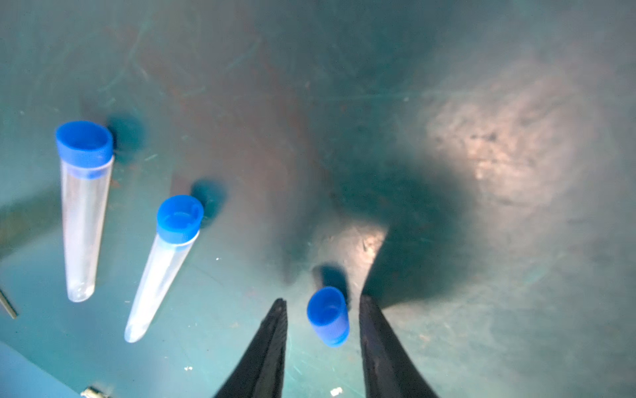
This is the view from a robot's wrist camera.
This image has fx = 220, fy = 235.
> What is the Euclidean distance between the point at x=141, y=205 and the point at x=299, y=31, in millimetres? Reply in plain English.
The Euclidean distance from the point at x=141, y=205 to the point at x=299, y=31 measures 109 millimetres.
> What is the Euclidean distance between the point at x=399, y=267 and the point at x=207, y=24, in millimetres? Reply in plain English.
The Euclidean distance from the point at x=399, y=267 to the point at x=207, y=24 measures 97 millimetres.
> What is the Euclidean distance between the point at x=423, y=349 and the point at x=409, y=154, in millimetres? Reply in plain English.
The Euclidean distance from the point at x=423, y=349 to the point at x=409, y=154 measures 85 millimetres.
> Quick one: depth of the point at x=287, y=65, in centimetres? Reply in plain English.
In camera coordinates, the point at x=287, y=65 has a depth of 6.4 centimetres.
